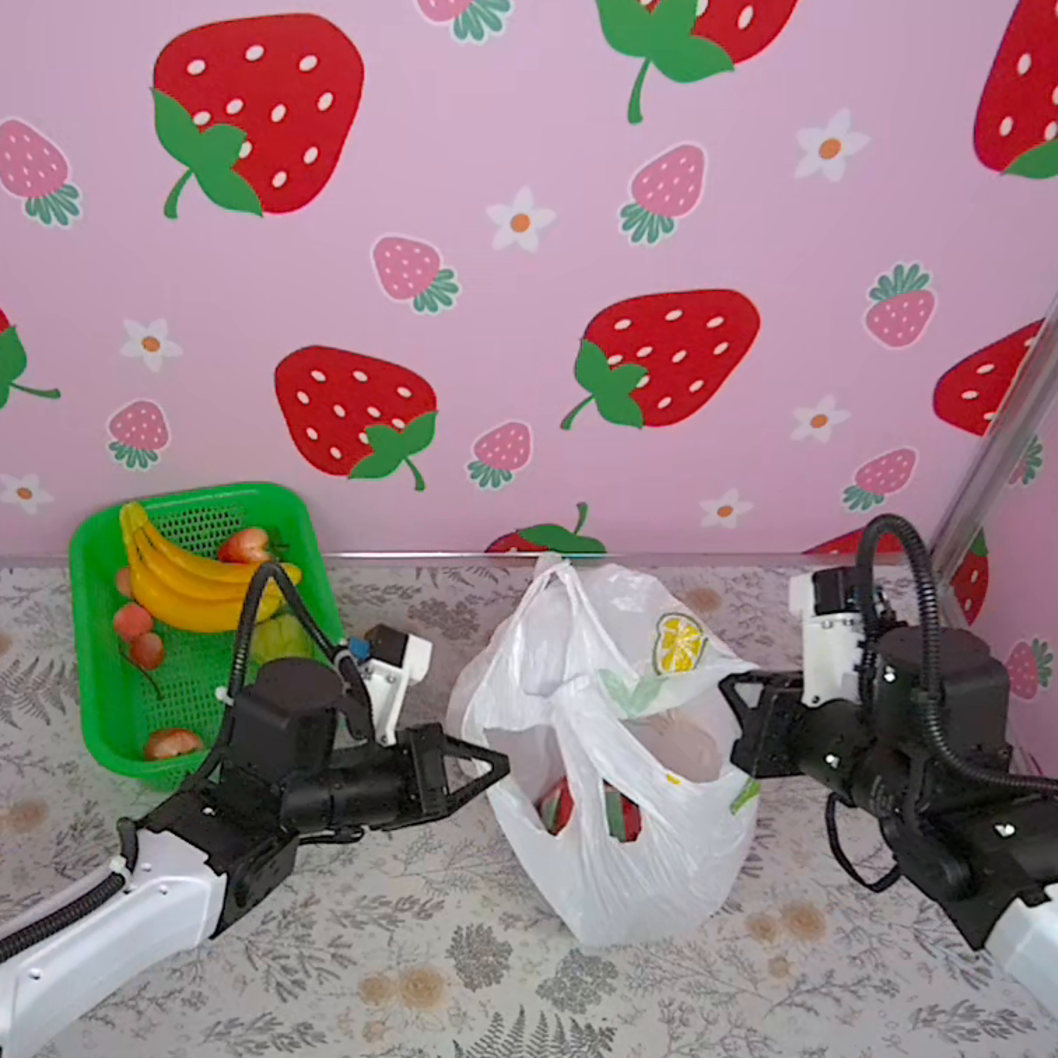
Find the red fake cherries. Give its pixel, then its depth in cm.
(133, 623), 113.3 cm
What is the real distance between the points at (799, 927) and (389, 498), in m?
0.63
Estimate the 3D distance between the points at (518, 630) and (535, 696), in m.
0.06
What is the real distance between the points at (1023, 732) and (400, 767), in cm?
80.8
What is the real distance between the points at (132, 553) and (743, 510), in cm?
72.0
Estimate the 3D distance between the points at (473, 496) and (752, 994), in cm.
61.5
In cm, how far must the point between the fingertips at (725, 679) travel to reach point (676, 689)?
3.7
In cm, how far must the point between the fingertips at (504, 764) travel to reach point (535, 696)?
6.2
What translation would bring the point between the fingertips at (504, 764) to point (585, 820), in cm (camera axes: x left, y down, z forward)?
-6.8, 4.8, 3.2
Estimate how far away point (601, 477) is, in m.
1.19
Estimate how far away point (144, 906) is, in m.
0.56
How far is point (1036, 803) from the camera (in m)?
0.57
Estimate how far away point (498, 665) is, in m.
0.78
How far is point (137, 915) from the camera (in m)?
0.55
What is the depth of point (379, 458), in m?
1.18
